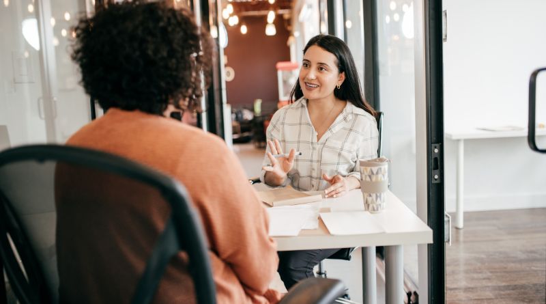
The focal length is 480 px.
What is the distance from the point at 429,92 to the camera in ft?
6.70

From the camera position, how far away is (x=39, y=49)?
7.09 feet

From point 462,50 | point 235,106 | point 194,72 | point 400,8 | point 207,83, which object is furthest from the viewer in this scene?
point 235,106

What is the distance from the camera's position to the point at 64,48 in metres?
2.40

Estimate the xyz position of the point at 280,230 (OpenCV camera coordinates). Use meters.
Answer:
(0.02, 0.23, 1.41)

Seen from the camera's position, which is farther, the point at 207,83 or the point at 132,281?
the point at 207,83

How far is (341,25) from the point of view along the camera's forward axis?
15.5 ft

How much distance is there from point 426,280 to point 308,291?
133cm

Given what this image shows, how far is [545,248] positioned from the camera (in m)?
3.40

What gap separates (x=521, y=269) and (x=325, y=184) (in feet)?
5.41

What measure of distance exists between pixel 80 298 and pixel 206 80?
0.61 metres

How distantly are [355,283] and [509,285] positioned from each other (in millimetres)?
883

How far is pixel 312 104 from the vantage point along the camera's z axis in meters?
2.39

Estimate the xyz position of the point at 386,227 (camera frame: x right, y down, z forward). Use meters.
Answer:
(0.33, 0.22, 1.41)

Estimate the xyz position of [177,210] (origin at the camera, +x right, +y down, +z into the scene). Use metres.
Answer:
(-0.13, 0.08, 0.66)

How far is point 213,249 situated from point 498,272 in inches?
103

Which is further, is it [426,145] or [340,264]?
[340,264]

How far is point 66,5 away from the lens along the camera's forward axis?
99.3 inches

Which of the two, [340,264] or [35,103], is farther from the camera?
[340,264]

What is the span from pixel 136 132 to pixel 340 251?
140 cm

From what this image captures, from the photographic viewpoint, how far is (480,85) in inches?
171

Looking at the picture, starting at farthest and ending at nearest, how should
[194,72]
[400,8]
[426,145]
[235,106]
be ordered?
[235,106], [400,8], [426,145], [194,72]

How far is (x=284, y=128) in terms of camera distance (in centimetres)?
237
